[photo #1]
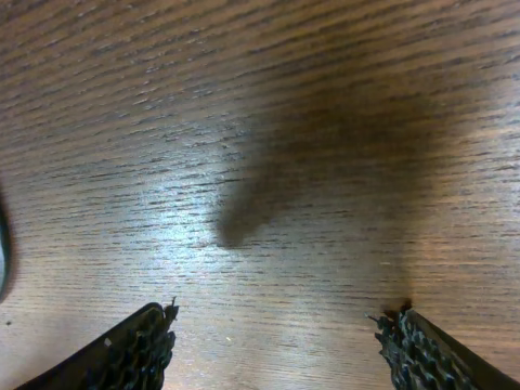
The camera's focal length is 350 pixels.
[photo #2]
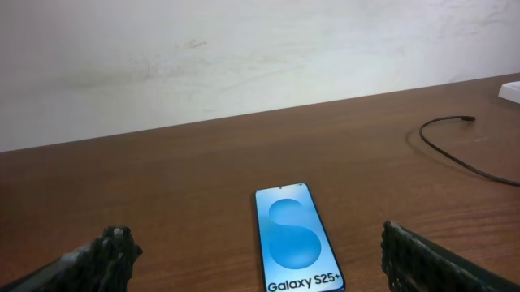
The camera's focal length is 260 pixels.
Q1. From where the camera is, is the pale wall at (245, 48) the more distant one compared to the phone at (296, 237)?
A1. Yes

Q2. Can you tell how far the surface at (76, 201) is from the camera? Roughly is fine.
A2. About 42 cm

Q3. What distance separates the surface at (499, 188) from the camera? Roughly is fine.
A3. About 34 cm

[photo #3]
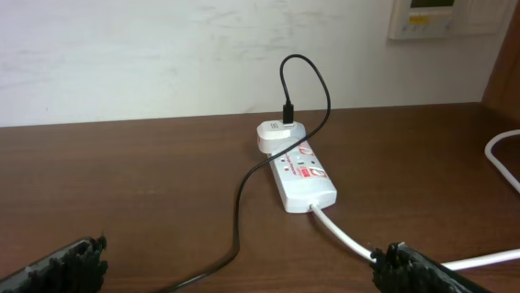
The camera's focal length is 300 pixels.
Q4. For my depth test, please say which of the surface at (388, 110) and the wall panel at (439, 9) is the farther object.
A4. The surface at (388, 110)

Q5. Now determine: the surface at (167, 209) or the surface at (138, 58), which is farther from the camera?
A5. The surface at (138, 58)

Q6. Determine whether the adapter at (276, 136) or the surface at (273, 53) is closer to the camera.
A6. The adapter at (276, 136)

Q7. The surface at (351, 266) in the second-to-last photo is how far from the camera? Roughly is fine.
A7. About 27 cm

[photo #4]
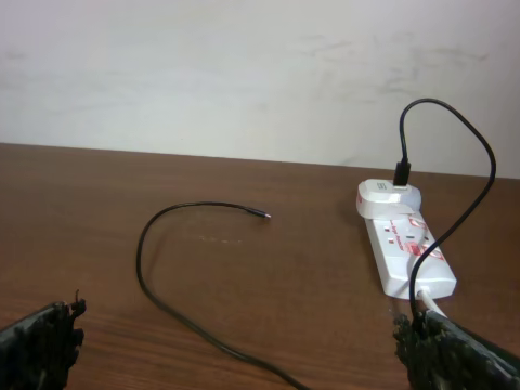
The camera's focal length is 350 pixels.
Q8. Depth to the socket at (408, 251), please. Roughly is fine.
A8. About 37 cm

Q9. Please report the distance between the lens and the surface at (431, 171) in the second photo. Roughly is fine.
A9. About 38 cm

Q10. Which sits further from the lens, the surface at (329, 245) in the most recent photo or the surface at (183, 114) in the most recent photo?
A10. The surface at (183, 114) in the most recent photo

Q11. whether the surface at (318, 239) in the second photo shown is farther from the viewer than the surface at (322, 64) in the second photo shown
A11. No

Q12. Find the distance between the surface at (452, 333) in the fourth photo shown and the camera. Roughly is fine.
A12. About 8 cm

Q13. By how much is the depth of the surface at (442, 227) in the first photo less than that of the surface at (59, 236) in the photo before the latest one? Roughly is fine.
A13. 26 cm

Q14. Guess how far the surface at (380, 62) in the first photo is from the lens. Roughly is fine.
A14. About 6 cm

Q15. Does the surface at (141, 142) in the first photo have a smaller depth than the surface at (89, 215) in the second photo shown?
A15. Yes

